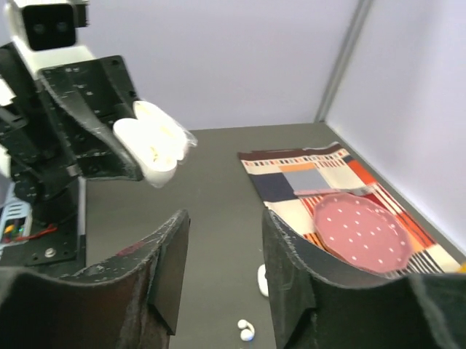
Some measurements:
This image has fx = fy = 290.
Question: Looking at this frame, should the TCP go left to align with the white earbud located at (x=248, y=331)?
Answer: no

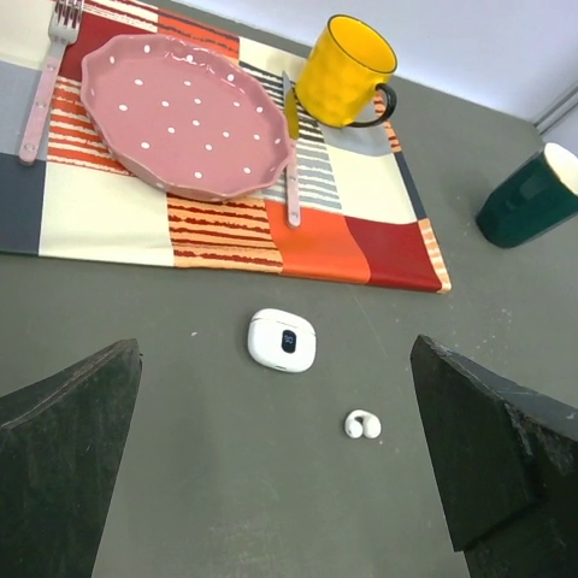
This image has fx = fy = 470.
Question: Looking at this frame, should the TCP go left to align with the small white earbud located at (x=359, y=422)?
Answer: no

